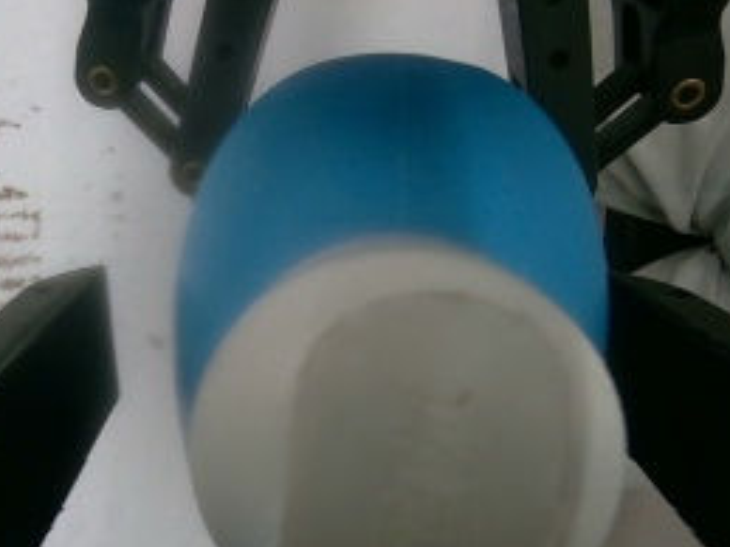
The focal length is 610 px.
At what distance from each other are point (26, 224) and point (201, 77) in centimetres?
24.8

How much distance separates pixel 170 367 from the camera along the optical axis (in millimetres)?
302

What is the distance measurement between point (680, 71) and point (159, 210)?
0.25 m

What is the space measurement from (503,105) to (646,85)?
20 millimetres

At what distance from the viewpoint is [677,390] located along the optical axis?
0.10 m

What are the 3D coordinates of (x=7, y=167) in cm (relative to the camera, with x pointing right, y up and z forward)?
(-17.6, 5.2, 28.2)

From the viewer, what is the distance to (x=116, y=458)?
1.004 ft

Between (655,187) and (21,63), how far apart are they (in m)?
0.41

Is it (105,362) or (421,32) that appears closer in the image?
(105,362)

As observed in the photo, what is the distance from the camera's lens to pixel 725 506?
9.7cm

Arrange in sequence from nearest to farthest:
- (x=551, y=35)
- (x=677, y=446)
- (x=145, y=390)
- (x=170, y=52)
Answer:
(x=551, y=35), (x=677, y=446), (x=170, y=52), (x=145, y=390)

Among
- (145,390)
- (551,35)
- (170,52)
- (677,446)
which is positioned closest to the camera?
(551,35)

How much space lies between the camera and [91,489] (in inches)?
12.10

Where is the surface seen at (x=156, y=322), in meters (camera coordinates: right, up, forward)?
(-0.106, -0.025, 0.298)

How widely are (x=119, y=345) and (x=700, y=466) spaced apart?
26.5 cm

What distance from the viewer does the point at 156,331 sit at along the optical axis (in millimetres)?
299

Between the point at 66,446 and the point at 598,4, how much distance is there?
1.422 ft

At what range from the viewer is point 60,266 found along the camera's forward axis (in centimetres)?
29.1

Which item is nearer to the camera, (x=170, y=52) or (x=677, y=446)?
(x=677, y=446)

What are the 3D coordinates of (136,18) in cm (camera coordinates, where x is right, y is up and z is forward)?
(-3.1, 3.4, 7.9)

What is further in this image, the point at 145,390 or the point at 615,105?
the point at 145,390

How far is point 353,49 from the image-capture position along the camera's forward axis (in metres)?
0.29

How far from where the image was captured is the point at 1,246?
0.29 meters
